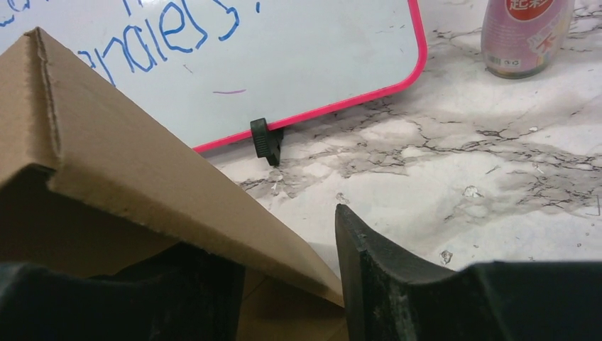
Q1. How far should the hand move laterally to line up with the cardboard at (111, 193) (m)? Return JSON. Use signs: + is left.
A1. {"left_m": 0.024}

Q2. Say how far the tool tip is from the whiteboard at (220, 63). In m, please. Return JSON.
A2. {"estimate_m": 0.159}

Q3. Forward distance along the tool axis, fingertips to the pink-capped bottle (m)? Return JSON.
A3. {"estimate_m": 0.108}

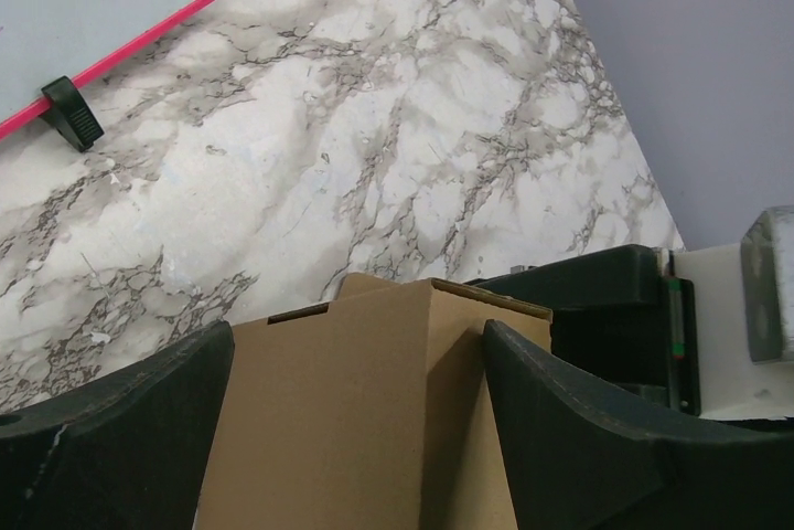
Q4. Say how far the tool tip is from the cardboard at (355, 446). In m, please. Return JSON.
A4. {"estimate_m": 0.035}

